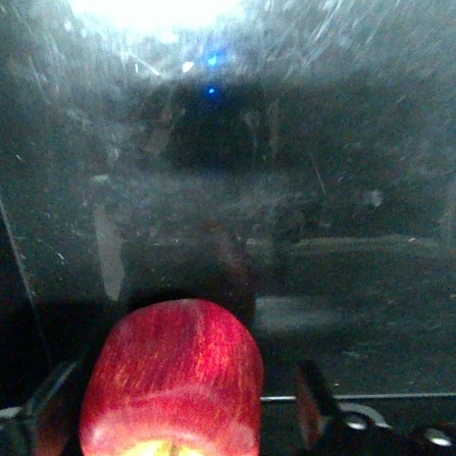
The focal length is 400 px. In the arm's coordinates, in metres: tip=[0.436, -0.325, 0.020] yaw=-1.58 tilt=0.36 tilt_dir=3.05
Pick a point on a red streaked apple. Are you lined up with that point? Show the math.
Red streaked apple: pixel (170, 370)
Spot straight below the gripper: (193, 334)
Gap right in the image ≈ -0.002 m
Gap up in the image ≈ 0.030 m (measured in the arm's xy plane; from this camera angle, the point appears below the landing spot)
Image right, in the arm's axes = (cos(yaw), sin(yaw)) = (cos(-1.58), sin(-1.58)) = (-0.009, -1.000)
Image up, in the arm's axes = (-sin(yaw), cos(yaw)) = (1.000, -0.009)
Move = gap right × image right + gap up × image up = -0.002 × (-0.009, -1.000) + 0.030 × (1.000, -0.009) = (0.030, 0.002) m
New position = tip + move = (0.436, -0.325) + (0.030, 0.002) = (0.466, -0.323) m
Distance to move = √(0.030² + 0.002²) = 0.030 m
Lined up (within 0.02 m)? 0.030 ≥ 0.02, so no
